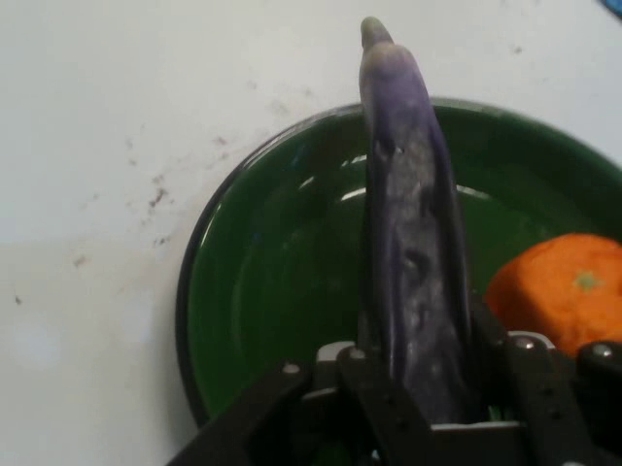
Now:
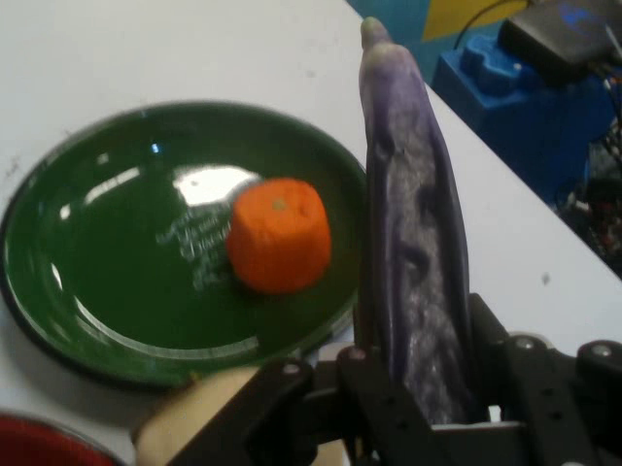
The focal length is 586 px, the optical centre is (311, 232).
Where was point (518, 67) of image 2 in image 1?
out of view
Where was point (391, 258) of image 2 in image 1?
moved
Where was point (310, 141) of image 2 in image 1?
[569, 162]
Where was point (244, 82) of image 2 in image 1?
[432, 68]
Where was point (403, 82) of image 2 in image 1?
moved
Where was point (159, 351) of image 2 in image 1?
out of view
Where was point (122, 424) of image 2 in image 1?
out of view
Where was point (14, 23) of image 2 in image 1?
out of view
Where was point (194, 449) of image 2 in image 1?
on the gripper
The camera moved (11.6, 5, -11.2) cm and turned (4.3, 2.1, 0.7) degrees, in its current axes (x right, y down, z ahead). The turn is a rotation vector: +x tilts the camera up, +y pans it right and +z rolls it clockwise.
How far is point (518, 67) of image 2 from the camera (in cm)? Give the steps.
In image 1: out of view, so can't triangulate
Estimated depth: about 91.3 cm
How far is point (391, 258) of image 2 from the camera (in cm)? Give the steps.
In image 1: it moved, so can't triangulate
Estimated depth: about 17.1 cm
